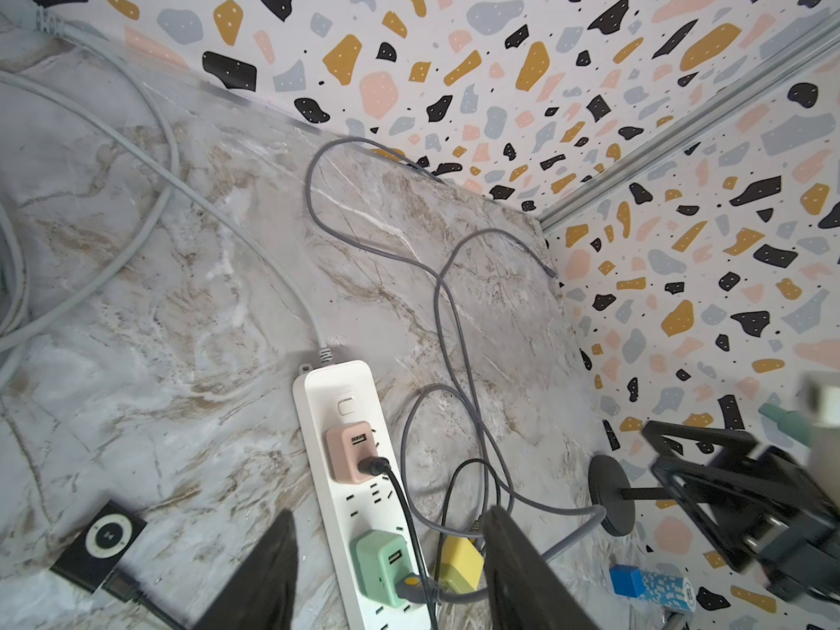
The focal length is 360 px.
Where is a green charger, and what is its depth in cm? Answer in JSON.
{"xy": [380, 553], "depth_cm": 26.6}
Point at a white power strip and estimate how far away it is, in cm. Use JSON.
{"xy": [359, 507], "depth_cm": 30.3}
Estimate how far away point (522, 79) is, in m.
0.48
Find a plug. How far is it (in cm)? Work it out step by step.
Location: (348, 440)
Endpoints: (329, 459), (376, 448)
Apparent size = √((376 − 329)² + (459 − 448)²) = 48 px
Actual size ≈ 3.7 cm
Distance = focal length × actual size ÷ apparent size = 360 × 3.7 ÷ 48 = 27.8 cm
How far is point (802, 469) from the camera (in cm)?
26.5
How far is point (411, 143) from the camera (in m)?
0.55
